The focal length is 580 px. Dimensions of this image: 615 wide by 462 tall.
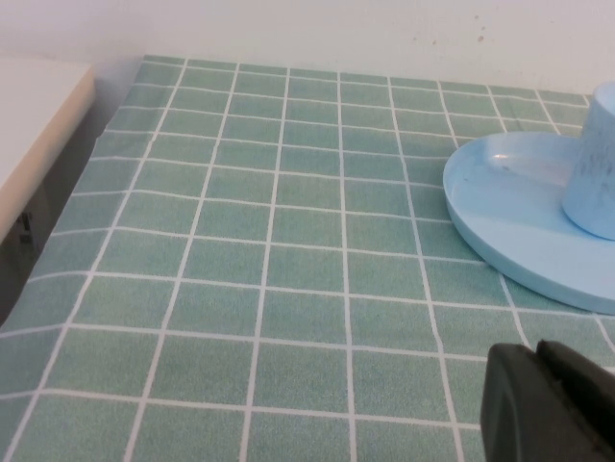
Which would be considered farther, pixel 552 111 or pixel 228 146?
pixel 552 111

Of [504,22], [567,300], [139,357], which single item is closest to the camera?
[139,357]

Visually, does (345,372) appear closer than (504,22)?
Yes

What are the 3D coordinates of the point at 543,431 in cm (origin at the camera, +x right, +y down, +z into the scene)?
(3.2, 2.7, 8.1)

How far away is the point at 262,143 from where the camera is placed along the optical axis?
0.468 meters

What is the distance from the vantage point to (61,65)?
1.776ft

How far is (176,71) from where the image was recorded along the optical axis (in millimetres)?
555

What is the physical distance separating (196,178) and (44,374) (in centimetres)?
18.4

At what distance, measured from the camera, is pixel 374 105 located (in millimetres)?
540

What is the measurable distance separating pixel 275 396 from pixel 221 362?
0.110 feet

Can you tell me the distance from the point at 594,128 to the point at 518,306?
0.423 feet

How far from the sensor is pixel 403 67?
59.0 centimetres

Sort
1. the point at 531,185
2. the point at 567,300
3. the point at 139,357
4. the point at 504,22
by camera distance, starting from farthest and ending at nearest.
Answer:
the point at 504,22, the point at 531,185, the point at 567,300, the point at 139,357

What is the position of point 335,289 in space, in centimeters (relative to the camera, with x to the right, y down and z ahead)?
(1.5, 3.1, 34.2)

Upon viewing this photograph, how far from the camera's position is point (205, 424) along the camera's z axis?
265mm

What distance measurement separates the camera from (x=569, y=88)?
0.605 meters

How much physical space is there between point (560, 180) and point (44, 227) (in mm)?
389

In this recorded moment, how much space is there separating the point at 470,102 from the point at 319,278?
0.988 ft

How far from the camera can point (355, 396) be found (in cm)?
28.3

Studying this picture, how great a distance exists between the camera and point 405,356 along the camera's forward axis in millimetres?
306

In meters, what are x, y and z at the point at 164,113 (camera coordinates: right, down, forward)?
(-0.121, -0.104, 0.492)

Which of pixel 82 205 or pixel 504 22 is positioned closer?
pixel 82 205

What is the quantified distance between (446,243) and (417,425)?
147 mm
